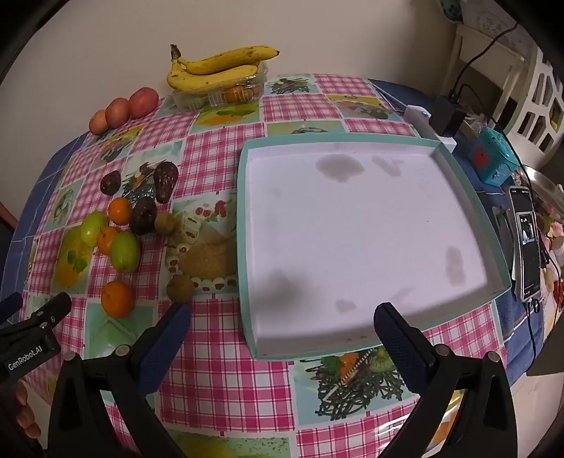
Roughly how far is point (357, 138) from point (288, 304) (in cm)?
21.2

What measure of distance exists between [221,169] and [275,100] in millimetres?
188

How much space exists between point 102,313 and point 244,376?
174 millimetres

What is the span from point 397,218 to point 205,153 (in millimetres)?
253

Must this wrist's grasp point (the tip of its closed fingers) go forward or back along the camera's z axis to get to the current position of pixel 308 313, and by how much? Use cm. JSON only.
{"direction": "forward", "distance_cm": 4.2}

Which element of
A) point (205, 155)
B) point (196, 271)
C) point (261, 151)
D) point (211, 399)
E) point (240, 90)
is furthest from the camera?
point (240, 90)

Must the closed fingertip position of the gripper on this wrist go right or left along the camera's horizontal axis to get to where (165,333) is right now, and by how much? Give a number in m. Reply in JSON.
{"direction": "left", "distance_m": 0.049}

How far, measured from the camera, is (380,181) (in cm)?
23.0

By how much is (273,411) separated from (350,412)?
62mm

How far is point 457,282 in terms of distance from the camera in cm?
17.0

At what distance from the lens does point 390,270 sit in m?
0.183

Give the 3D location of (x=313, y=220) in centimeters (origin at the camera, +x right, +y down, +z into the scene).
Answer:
(3.2, -2.1, 20.9)

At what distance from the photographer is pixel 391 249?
7.54 inches

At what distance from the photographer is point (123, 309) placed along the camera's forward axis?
15.7 centimetres

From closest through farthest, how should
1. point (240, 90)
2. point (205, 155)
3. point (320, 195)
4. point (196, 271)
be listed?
1. point (196, 271)
2. point (320, 195)
3. point (205, 155)
4. point (240, 90)

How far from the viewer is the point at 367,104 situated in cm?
32.6

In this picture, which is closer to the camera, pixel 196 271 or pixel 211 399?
pixel 211 399

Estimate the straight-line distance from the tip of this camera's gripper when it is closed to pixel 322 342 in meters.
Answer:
0.064

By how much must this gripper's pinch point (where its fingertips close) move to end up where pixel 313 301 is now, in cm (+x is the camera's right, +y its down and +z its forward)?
(2.6, 1.4, 4.6)

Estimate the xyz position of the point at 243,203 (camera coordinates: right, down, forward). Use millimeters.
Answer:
(-34, -35, 194)

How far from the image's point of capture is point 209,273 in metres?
0.192

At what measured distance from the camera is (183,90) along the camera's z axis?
279 millimetres

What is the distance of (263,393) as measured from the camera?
0.142m

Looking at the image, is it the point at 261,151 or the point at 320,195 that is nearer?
the point at 320,195

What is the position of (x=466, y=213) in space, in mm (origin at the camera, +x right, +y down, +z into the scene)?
(243, -37, 205)

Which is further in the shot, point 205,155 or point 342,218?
point 205,155

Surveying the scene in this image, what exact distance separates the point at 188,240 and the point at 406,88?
610mm
